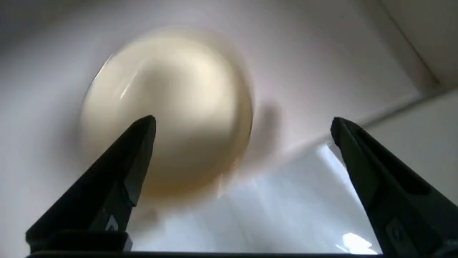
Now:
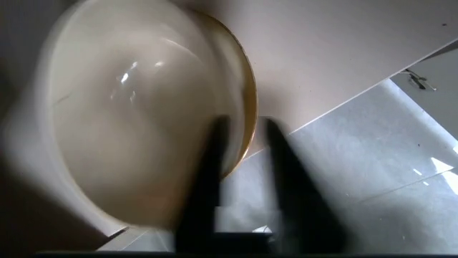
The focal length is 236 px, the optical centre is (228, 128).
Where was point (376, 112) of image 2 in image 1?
[319, 180]
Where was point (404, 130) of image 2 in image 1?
[342, 200]
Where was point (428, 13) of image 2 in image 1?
[381, 81]
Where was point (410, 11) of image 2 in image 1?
[369, 78]
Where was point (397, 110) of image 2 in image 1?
[336, 180]
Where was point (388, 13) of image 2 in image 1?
[355, 76]
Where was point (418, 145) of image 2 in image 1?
[353, 216]
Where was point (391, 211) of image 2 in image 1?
out of view
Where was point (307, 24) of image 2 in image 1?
[291, 73]
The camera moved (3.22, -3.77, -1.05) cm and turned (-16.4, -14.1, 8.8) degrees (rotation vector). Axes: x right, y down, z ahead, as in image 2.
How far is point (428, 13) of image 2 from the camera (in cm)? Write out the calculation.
In image 1: (381, 81)
Lens distortion: small
Without the rotation = (381, 81) rotated by (16.4, 14.1, -8.8) degrees = (495, -59)
Shift in y = -59 − 13 = -72 px
Pixels from centre = -59 − 128 = -187 px
Depth = (focal length × move down − pixels from centre × move ahead) ÷ shift = (236 × (-3.77) − (-187) × (-1.05)) ÷ (-72) = (-889.72 − 196.35) ÷ (-72) = -1086.07 ÷ (-72) = 15.1 cm
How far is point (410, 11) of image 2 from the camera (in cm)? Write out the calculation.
In image 1: (369, 78)
Lens distortion: small
Without the rotation = (369, 78) rotated by (16.4, 14.1, -8.8) degrees = (475, -58)
Shift in y = -58 − 11 = -69 px
Pixels from centre = -58 − 128 = -186 px
Depth = (focal length × move down − pixels from centre × move ahead) ÷ shift = (236 × (-3.77) − (-186) × (-1.05)) ÷ (-69) = (-889.72 − 195.3) ÷ (-69) = -1085.02 ÷ (-69) = 15.7 cm
